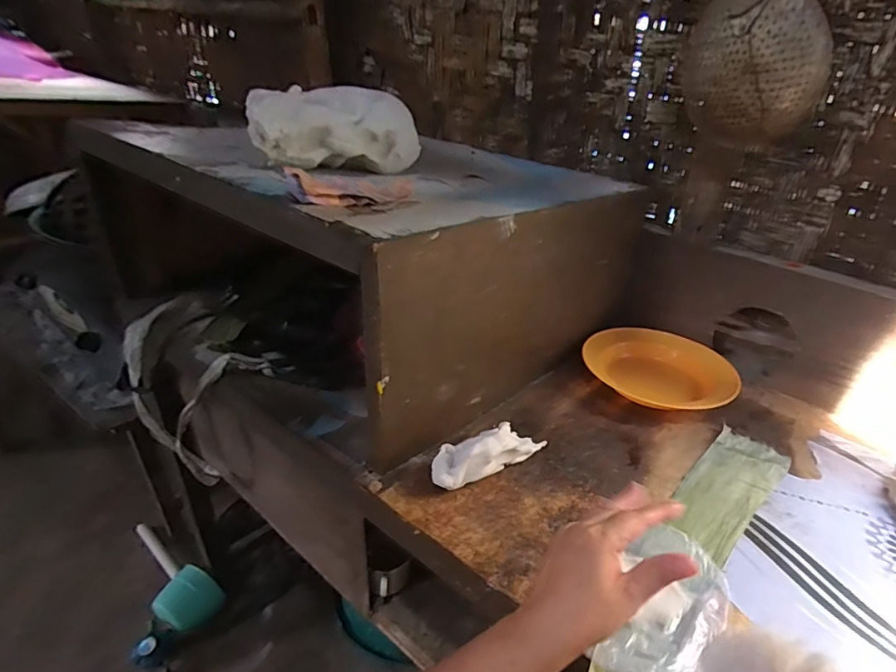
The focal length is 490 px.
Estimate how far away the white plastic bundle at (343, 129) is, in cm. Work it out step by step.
Edges: (246, 127), (419, 137)
Actual size ≈ 20.2 cm
Apparent size = sqrt((419 - 246)^2 + (137 - 127)^2) = 173 px
Depth = focal length * actual size / apparent size = 490 * 20.2 / 173 = 57.2 cm
